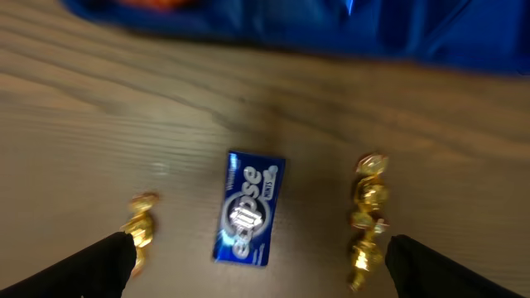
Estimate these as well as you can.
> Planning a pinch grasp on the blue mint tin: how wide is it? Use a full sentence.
The real-world width of the blue mint tin is close to 3.4 cm.
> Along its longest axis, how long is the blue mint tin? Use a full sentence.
Along its longest axis, the blue mint tin measures 7.1 cm.
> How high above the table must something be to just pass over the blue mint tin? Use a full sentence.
Measured up from the table, the highest point of the blue mint tin is at 3.1 cm.
